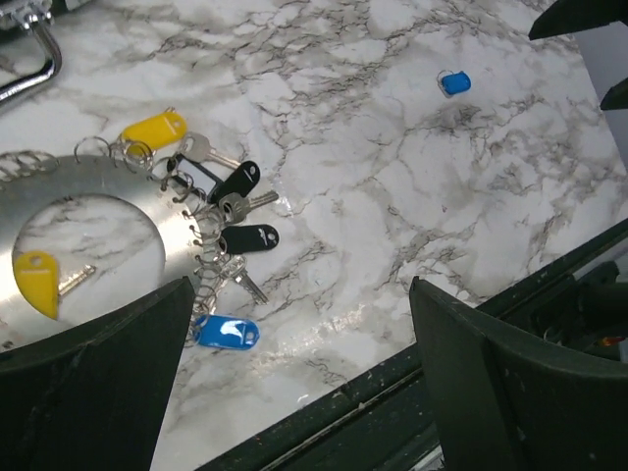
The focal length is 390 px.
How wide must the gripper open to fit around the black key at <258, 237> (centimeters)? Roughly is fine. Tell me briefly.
roughly 2 cm

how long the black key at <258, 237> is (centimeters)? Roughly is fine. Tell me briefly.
Looks like 5 cm.

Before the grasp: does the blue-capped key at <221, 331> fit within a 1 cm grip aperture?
no

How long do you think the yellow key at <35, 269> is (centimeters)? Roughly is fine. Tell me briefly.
About 3 cm.

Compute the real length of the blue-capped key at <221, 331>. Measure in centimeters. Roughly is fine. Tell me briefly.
Somewhere around 4 cm.

